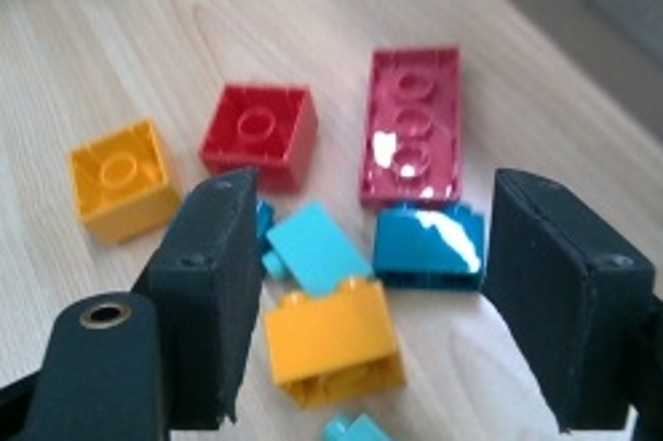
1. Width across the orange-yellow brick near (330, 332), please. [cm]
3.0
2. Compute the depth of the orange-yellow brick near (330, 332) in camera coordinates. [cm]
14.4
